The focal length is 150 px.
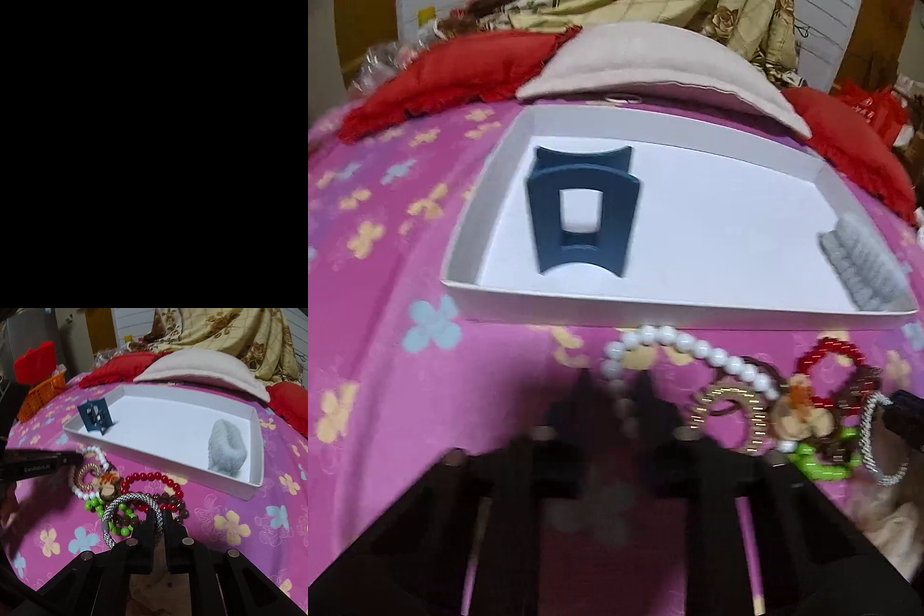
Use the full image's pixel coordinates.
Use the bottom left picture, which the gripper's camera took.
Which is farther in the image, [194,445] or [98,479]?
[194,445]

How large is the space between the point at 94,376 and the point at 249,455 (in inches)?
25.63

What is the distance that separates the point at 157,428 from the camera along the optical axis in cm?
25.4

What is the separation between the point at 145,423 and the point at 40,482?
0.732 feet

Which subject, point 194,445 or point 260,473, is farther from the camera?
point 194,445

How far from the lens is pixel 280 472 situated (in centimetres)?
16.7

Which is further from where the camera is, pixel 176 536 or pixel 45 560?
pixel 45 560

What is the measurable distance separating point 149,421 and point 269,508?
9.63 inches

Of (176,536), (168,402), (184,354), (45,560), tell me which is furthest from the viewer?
(184,354)

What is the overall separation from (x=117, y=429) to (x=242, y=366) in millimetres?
436

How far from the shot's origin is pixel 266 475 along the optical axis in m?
0.166

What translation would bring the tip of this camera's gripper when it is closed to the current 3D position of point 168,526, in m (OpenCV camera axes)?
(0.007, -0.007, -0.038)

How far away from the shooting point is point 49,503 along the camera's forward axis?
171 mm

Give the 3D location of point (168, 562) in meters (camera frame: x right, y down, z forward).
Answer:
(0.007, 0.050, 0.060)

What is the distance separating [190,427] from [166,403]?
0.368 feet

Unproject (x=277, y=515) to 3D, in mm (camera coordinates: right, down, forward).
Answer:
(150, 60, 120)

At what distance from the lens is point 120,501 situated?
5.29 inches

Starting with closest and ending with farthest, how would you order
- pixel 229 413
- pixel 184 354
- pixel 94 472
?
pixel 94 472 → pixel 229 413 → pixel 184 354

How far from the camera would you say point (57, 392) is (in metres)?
0.516

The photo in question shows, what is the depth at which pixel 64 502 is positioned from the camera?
170 mm

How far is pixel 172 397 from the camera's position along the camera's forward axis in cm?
32.3

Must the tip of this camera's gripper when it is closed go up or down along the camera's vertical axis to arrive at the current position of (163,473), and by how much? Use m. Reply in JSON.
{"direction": "up", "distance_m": 0.034}

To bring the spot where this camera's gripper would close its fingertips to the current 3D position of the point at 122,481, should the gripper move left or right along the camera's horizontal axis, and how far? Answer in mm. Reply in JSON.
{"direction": "left", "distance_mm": 44}

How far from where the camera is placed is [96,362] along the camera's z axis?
2.516 ft

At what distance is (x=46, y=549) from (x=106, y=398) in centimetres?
34.2

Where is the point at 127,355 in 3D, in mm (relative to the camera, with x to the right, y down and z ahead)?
(-118, -475, 515)

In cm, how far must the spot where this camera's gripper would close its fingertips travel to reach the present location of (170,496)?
3.1
